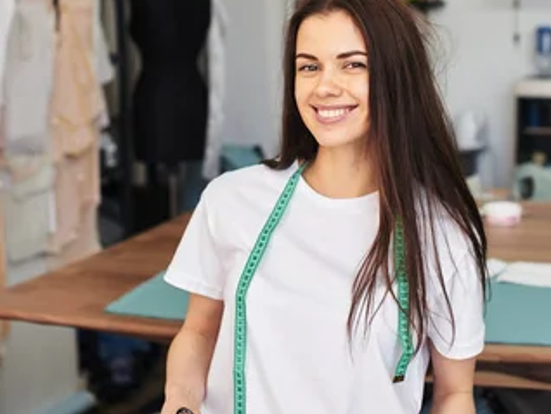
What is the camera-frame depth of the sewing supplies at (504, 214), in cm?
359.2
